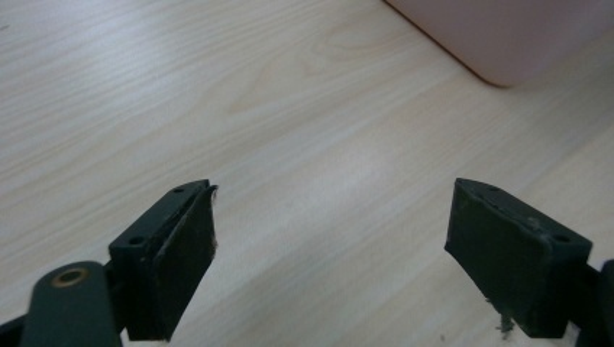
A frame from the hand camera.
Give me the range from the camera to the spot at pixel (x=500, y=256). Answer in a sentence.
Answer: The camera is 7.7 centimeters from the spot at pixel (x=500, y=256).
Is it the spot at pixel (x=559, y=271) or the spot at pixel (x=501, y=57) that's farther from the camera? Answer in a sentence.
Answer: That would be the spot at pixel (x=501, y=57).
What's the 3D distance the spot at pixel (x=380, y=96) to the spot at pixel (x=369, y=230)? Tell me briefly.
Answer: About 9.0 centimeters apart.
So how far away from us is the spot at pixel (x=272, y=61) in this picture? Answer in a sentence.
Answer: I'd say 21.0 centimeters.
